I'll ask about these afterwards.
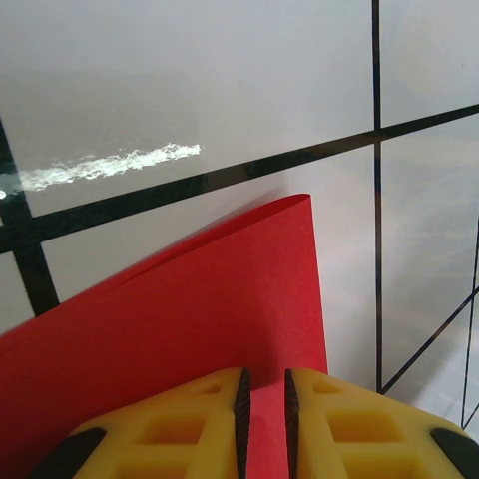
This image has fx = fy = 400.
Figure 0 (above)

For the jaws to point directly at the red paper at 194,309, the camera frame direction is up.
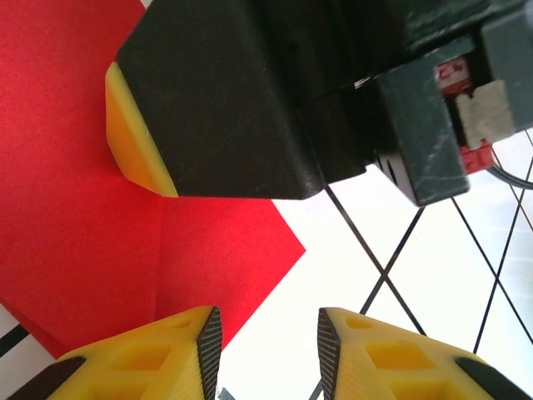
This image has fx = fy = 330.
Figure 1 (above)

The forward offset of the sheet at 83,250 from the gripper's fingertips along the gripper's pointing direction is 1.6 cm.
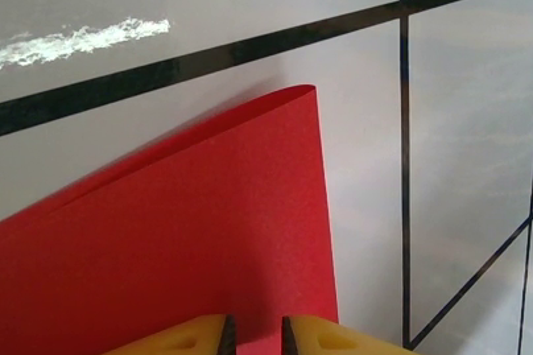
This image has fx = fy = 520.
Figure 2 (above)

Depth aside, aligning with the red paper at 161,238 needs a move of 1.5 cm to the left and 2.5 cm up.
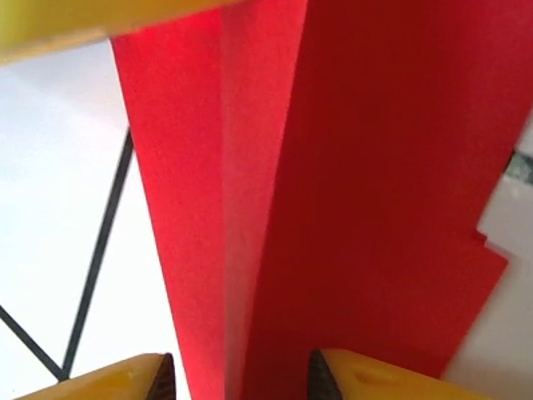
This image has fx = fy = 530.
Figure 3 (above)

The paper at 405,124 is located 5.2 cm from the end effector's fingertips.
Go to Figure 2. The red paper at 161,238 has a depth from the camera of 7.9 cm.
